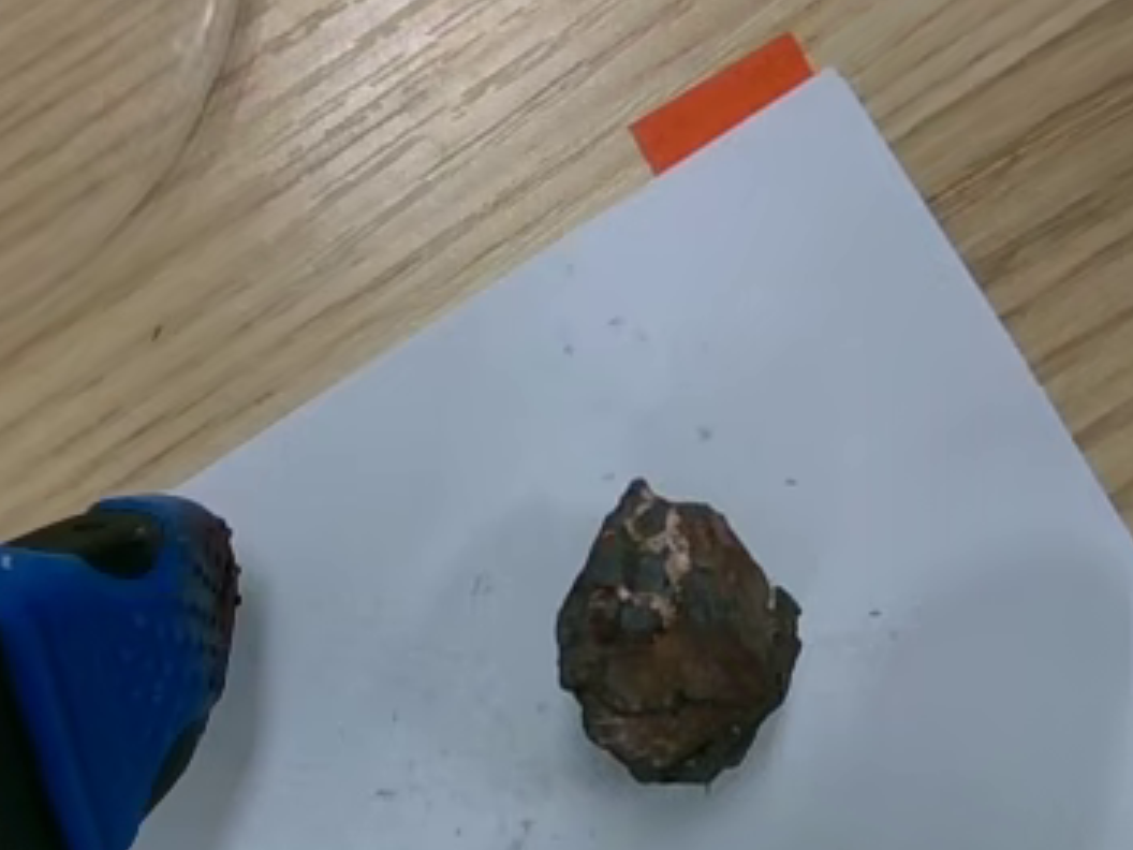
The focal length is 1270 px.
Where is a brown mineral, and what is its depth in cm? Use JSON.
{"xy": [674, 629], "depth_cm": 10.5}
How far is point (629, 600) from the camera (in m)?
0.10
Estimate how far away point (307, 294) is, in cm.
12.4
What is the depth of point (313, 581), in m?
0.12
